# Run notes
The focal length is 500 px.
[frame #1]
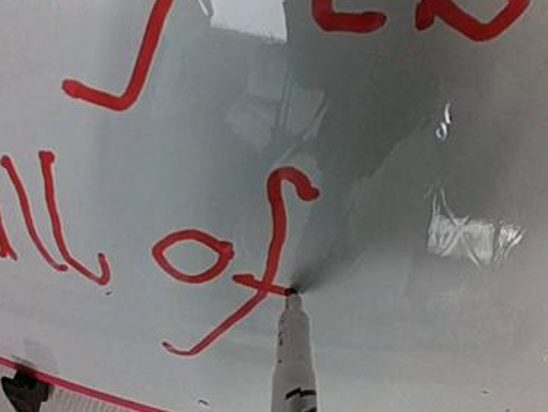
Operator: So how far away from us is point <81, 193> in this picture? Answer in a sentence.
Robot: It's 13.7 centimetres away.
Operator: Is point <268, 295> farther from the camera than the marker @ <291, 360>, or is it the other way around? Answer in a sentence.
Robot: The farther one is point <268, 295>.
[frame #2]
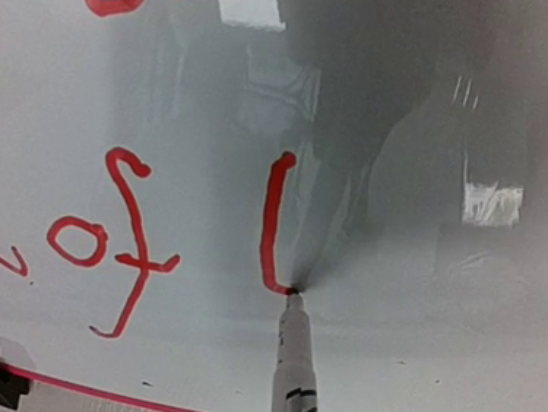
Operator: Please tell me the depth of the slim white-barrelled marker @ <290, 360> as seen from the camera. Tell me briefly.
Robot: Approximately 11.2 centimetres.
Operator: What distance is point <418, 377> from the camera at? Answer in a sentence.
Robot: Point <418, 377> sits about 16.2 centimetres away.
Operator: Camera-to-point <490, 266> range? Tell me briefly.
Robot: Close to 12.3 centimetres.
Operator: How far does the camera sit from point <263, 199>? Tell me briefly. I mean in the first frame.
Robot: Estimated at 12.4 centimetres.
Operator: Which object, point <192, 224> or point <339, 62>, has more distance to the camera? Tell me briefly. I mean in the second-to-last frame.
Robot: Point <192, 224>, I'd say.
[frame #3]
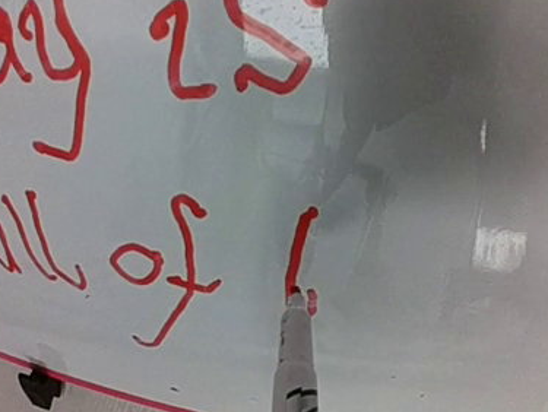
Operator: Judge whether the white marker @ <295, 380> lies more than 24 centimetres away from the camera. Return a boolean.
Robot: false
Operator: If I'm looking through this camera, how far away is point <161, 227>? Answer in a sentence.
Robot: It's 17.4 centimetres away.
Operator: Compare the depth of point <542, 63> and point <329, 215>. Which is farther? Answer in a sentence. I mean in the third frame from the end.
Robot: It's point <329, 215>.
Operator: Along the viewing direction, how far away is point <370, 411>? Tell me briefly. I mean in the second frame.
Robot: Depth: 18.3 centimetres.
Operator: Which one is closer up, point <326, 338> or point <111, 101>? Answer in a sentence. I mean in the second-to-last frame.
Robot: Point <111, 101> is closer to the camera.
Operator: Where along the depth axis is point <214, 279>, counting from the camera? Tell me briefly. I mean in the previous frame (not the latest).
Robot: Somewhere near 14.8 centimetres.
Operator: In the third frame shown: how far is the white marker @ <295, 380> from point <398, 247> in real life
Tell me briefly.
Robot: Best guess: 6.3 centimetres.
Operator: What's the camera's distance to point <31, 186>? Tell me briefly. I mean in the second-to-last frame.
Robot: About 13.6 centimetres from the camera.
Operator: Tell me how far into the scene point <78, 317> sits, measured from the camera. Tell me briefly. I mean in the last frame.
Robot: Depth: 22.5 centimetres.
